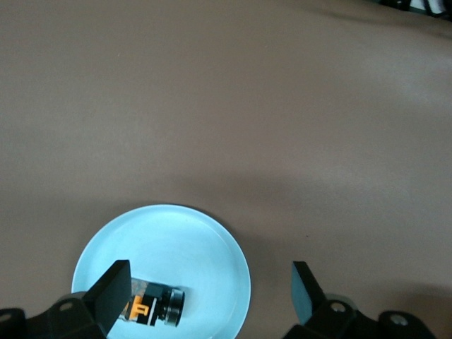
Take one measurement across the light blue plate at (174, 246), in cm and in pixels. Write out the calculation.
Physical span ≈ 18.4 cm
Opposite edges: (75, 271), (248, 271)
Span in the image = 248 − 75 = 173 px
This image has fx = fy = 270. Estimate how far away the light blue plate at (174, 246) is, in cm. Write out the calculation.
Distance = focal length × physical span ÷ span in the image = 270 × 18.4 ÷ 173 = 28.7 cm
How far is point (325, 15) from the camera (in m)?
0.321
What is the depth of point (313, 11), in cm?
31.9
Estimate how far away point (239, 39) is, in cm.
31.1
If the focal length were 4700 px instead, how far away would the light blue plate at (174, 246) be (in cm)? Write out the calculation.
Distance = focal length × physical span ÷ span in the image = 4700 × 18.4 ÷ 173 = 499.9 cm
